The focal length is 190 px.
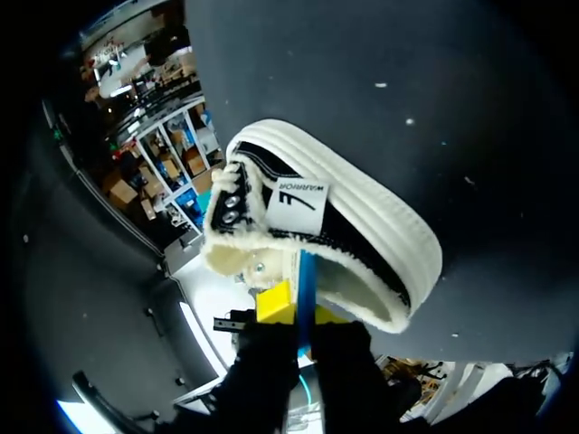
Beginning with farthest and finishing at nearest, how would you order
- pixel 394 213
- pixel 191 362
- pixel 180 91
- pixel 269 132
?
1. pixel 191 362
2. pixel 180 91
3. pixel 269 132
4. pixel 394 213

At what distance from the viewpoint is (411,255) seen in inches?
3.53

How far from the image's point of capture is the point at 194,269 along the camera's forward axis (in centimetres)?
360.0

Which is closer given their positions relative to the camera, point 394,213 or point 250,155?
point 394,213

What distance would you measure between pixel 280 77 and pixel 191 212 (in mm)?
3587

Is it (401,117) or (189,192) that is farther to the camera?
(189,192)

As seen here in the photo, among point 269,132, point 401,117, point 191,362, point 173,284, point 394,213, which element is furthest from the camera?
point 173,284

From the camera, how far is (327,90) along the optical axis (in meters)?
0.096

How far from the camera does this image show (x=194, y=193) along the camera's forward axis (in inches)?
104.87

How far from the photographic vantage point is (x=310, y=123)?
13.0 cm

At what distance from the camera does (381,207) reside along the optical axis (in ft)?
0.332

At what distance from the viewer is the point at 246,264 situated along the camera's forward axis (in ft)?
0.559

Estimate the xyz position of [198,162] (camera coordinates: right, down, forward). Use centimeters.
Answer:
(-152.6, -101.6, 239.3)

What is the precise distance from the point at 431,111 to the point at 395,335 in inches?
10.57

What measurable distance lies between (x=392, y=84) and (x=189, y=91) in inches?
112.97

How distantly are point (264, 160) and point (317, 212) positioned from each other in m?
0.068

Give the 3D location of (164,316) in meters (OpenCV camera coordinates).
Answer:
(-2.877, 1.810, 2.906)

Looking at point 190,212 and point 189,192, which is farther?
point 190,212

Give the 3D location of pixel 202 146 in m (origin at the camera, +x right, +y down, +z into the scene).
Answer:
(-1.307, -1.117, 2.078)

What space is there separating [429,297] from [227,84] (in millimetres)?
349

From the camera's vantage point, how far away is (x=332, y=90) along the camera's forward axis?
0.305ft

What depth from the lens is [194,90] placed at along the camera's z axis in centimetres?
172.6

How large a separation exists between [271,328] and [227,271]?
3.94 inches
